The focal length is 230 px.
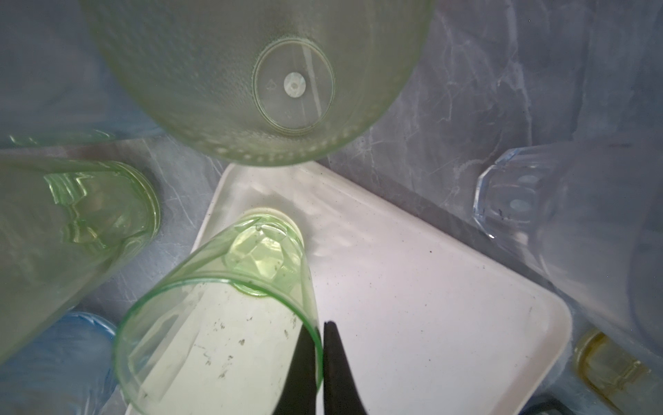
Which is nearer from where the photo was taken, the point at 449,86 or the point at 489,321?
the point at 449,86

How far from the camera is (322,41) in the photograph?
14.1cm

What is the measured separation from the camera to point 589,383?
18.6cm

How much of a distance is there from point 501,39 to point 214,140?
181 millimetres

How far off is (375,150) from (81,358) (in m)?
0.22

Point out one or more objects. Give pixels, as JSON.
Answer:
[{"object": "frosted green glass", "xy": [251, 72]}, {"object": "clear glass", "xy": [538, 201]}]

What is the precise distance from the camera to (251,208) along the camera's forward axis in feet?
0.51

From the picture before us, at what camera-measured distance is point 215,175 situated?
153 millimetres

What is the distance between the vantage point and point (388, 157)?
15.5cm

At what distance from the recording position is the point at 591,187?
92mm

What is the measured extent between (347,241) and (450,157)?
3.47 inches

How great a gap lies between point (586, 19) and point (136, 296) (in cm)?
34.3

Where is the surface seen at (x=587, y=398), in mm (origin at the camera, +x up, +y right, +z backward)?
(-161, 230, -202)

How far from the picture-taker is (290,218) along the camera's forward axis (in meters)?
0.16

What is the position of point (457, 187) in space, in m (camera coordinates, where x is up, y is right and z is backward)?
(0.008, 0.093, -0.161)

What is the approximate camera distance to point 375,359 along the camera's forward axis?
0.18m

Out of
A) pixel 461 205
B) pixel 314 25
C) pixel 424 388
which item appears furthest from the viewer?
pixel 424 388

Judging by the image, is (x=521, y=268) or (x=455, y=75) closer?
(x=455, y=75)
